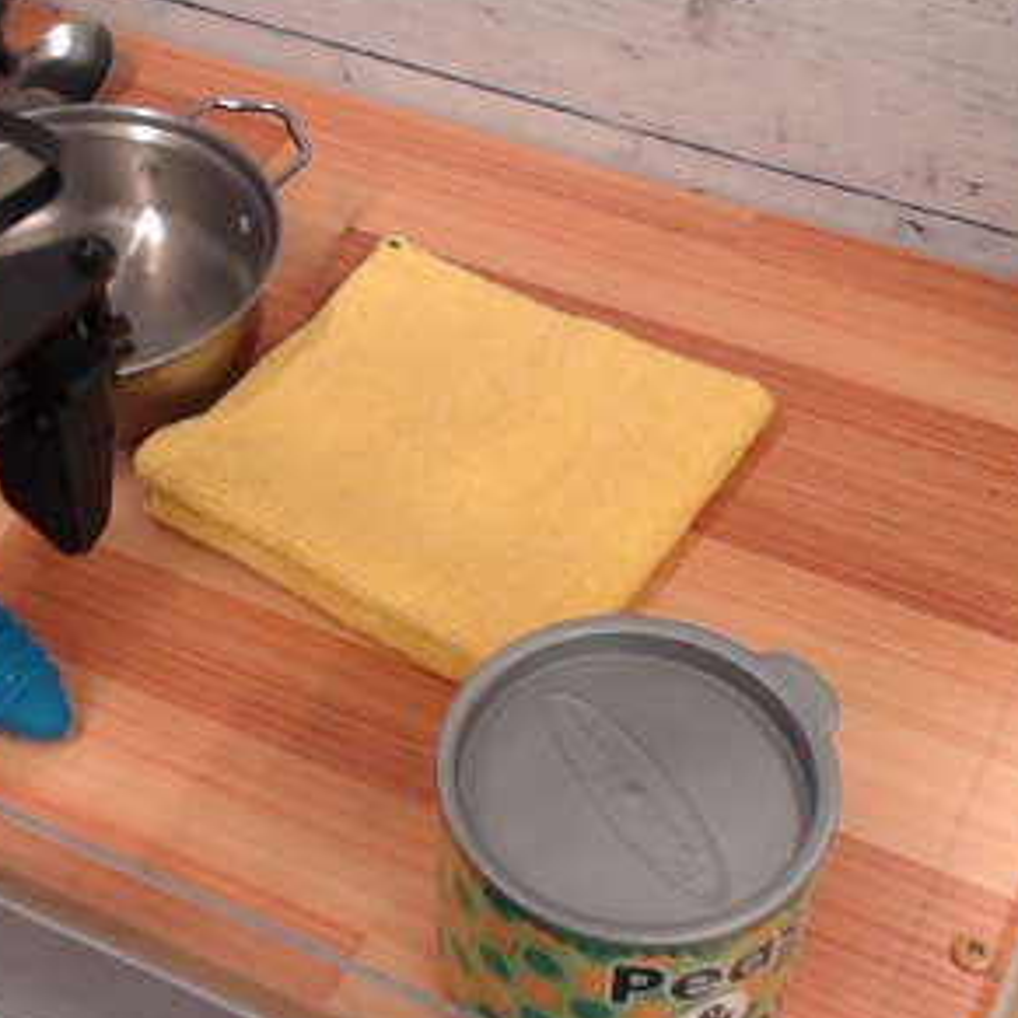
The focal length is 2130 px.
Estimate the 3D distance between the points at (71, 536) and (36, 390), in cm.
4.3
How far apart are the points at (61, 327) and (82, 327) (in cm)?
0.9
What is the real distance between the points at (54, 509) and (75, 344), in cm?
4.4
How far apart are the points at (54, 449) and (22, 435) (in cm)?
1.5
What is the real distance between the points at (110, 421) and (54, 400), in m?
0.015
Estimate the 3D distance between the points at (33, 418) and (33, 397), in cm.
0.4
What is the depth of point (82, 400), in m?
0.413
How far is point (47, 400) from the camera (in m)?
0.413
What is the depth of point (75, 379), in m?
0.412
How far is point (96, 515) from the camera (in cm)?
44.1
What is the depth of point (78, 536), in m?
0.442
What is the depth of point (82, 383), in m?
0.412
